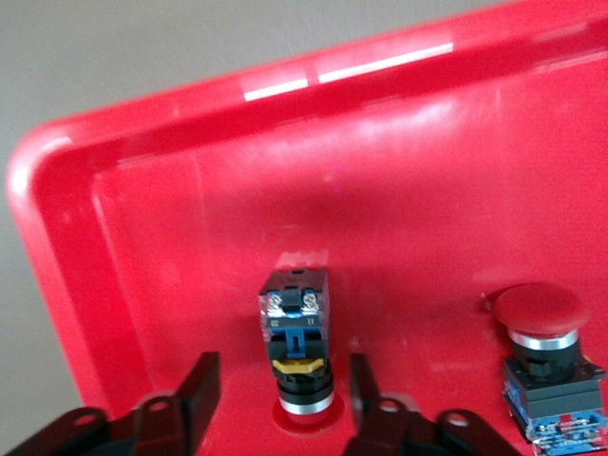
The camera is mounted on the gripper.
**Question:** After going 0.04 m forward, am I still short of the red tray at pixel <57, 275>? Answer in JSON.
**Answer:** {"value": false}

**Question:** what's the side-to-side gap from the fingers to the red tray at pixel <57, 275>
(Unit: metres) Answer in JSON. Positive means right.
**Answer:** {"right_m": -0.113}

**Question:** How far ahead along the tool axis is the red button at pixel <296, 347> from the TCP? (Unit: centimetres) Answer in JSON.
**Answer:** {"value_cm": 1.0}

